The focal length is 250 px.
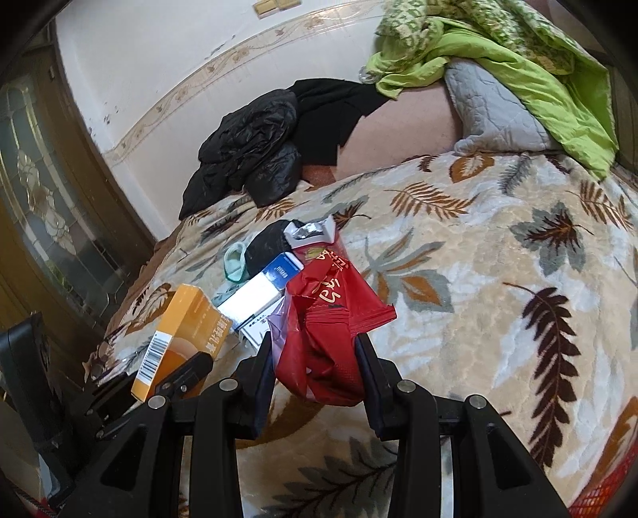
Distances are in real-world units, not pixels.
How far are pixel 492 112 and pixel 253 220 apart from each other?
632 mm

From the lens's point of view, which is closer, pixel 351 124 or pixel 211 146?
pixel 351 124

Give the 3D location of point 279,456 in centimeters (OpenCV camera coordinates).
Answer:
(-2.8, 14.8, 15.8)

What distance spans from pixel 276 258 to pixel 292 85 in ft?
2.514

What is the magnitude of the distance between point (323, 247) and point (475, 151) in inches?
18.78

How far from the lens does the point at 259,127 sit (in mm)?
574

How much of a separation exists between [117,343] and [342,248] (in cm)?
52.2

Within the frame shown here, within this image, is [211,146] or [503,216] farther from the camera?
[211,146]

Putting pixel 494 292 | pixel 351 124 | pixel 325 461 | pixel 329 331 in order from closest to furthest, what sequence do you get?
pixel 329 331 → pixel 325 461 → pixel 494 292 → pixel 351 124

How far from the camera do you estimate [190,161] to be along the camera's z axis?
0.897m

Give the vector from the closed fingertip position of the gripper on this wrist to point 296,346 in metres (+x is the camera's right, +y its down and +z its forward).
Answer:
(-0.008, -0.009, -0.036)

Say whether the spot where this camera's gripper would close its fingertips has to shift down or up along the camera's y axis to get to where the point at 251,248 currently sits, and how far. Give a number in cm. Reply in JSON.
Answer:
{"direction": "up", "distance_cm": 7.2}

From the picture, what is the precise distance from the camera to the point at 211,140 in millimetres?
679

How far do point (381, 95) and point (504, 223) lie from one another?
51.4cm

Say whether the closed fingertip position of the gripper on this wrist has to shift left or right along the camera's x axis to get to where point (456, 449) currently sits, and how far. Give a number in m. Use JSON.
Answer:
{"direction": "right", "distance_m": 0.046}

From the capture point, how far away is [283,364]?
3.55 inches

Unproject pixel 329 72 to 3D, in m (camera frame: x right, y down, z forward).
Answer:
(0.054, -0.733, 0.659)

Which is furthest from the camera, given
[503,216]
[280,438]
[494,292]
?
[503,216]

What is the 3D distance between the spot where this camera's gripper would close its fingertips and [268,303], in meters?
0.156

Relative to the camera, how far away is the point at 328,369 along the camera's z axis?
0.094 m

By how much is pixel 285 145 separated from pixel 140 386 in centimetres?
62.8

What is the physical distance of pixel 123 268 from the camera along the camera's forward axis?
86.9 centimetres

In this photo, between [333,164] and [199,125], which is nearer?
[333,164]

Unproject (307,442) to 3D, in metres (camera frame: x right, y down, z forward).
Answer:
(-0.006, 0.133, 0.162)

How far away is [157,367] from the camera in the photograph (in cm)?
13.6

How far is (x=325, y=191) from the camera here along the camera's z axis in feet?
1.855

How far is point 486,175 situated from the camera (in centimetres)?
34.9
